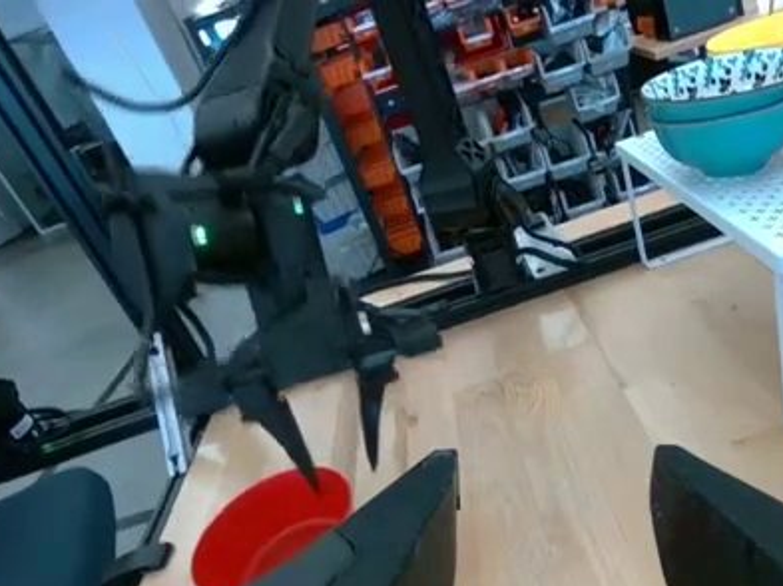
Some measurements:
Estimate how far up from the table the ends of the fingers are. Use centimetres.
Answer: 24.2 centimeters.
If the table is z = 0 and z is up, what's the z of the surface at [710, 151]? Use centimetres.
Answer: 16.5 centimeters.
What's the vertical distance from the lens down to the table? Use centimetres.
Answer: 31.5 centimeters.
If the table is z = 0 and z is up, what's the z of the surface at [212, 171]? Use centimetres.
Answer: 26.6 centimeters.
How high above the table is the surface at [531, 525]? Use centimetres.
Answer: 0.0 centimeters.
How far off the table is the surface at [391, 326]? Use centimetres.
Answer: 13.6 centimeters.
